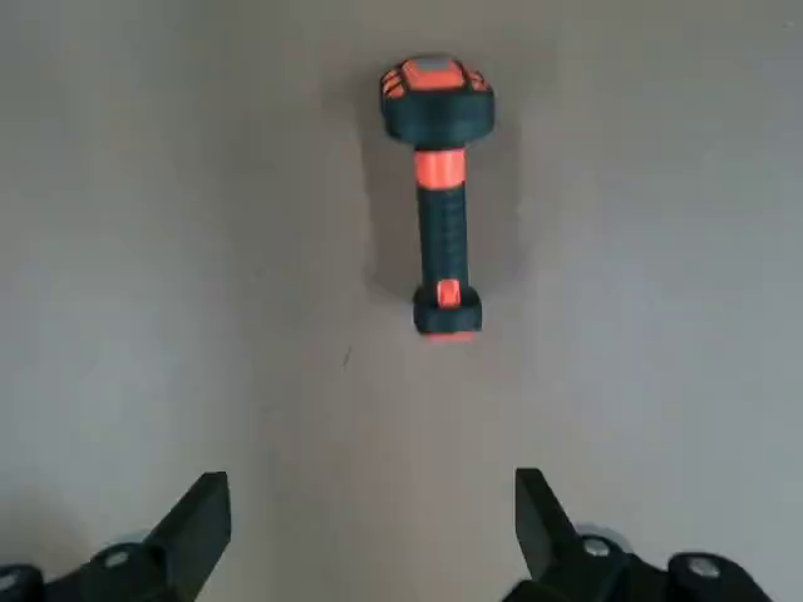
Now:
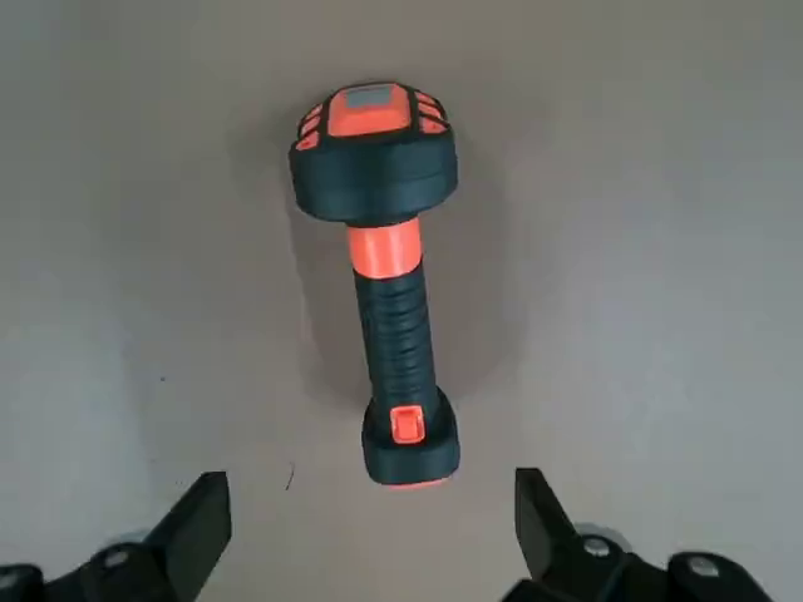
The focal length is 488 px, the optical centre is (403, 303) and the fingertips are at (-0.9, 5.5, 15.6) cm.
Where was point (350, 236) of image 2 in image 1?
[417, 157]
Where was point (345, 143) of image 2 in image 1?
[421, 94]
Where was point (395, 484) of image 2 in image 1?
[436, 334]
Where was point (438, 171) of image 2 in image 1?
[483, 115]
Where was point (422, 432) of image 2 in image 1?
[458, 299]
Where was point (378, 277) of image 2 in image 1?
[434, 188]
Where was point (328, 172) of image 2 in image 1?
[409, 111]
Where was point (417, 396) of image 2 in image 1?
[456, 274]
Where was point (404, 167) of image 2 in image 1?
[459, 111]
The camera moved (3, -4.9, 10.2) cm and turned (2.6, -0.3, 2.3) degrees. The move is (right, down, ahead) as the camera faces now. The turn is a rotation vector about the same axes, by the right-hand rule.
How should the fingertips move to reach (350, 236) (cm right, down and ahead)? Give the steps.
Same point in image 1: (417, 157)
Lens distortion: small
Corrected for the turn = (417, 157) rotated by (-2.6, 0.3, -2.3) degrees = (414, 180)
Shift in x = 414 − 350 = 64 px
Pixels from centre = 414 − 403 = 11 px
Depth = (focal length × move right − pixels from centre × move ahead) ÷ shift = (488 × 3 − 11 × 10.2) ÷ 64 = (1464 − 112.2) ÷ 64 = 1351.8 ÷ 64 = 21.1 cm
Right of the camera = (x − centre x) × depth ÷ focal length = (350 − 403) × 21.1 ÷ 488 = -2.3 cm
Down from the camera = (y − centre y) × depth ÷ focal length = (236 − 303) × 21.1 ÷ 488 = -2.9 cm
Offset = (right, down, depth) − fingertips = (-2.3, -2.9, 21.1) − (-0.9, 5.5, 15.6) = (-1.4, -8.4, 5.5) cm
If I closed now, would that point be between the fingertips? no
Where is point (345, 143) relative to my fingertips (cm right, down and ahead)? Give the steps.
Same point in image 1: (421, 94)
Lens distortion: small
Corrected for the turn = (421, 94) rotated by (-2.6, 0.3, -2.3) degrees = (415, 119)
Shift in x = 415 − 345 = 70 px
Pixels from centre = 415 − 403 = 12 px
Depth = (focal length × move right − pixels from centre × move ahead) ÷ shift = (488 × 3 − 12 × 10.2) ÷ 70 = (1464 − 122.4) ÷ 70 = 1341.6 ÷ 70 = 19.2 cm
Right of the camera = (x − centre x) × depth ÷ focal length = (345 − 403) × 19.2 ÷ 488 = -2.3 cm
Down from the camera = (y − centre y) × depth ÷ focal length = (143 − 303) × 19.2 ÷ 488 = -6.3 cm
Offset = (right, down, depth) − fingertips = (-2.3, -6.3, 19.2) − (-0.9, 5.5, 15.6) = (-1.4, -11.8, 3.6) cm
If I closed now, would that point be between the fingertips? no
